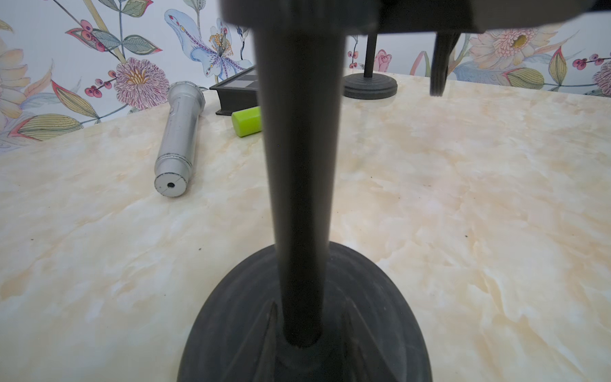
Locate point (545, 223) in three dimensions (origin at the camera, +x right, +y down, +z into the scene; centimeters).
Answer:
(18.6, 2.4, 17.5)

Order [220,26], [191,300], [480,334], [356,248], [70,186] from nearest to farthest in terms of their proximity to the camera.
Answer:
[480,334] < [191,300] < [356,248] < [70,186] < [220,26]

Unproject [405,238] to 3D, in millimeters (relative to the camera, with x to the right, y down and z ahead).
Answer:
(74, 33, 170)

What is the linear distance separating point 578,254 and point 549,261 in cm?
2.4

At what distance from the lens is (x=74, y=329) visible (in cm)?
13.2

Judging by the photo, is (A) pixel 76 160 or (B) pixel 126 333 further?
(A) pixel 76 160

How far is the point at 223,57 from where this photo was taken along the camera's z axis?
53.8cm

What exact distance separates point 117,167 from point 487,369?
13.92 inches

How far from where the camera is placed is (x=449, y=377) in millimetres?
109

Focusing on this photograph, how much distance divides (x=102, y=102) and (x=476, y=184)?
54.8 cm

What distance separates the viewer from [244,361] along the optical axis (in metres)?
0.066

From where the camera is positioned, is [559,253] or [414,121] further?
[414,121]

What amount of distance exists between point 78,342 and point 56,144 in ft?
1.068

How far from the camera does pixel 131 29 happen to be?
1.274 feet

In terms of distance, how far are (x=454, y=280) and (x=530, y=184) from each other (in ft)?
0.487

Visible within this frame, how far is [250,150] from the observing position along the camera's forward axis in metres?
0.278

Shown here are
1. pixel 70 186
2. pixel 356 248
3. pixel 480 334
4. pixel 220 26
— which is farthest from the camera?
pixel 220 26

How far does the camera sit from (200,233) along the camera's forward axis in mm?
182

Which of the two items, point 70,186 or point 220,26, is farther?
point 220,26

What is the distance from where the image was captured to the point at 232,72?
569 mm

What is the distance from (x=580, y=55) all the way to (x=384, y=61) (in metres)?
0.374

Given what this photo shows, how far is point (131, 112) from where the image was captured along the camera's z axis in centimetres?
42.2

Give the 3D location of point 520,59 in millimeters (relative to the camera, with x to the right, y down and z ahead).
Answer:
(450, -258, 463)
